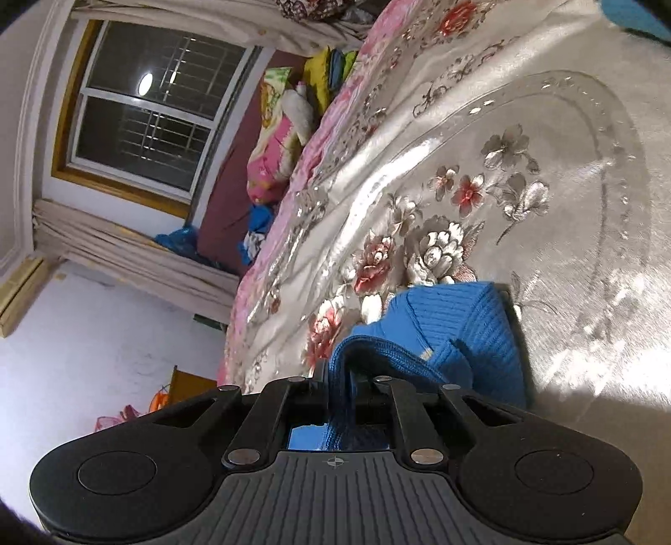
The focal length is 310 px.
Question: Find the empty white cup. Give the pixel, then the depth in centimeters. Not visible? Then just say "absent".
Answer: absent

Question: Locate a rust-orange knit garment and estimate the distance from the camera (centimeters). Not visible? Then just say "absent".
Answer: absent

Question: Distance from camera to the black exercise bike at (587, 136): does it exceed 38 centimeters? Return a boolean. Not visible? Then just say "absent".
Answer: absent

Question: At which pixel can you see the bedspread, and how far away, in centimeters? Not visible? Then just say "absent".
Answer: (566, 167), 15.5 centimeters

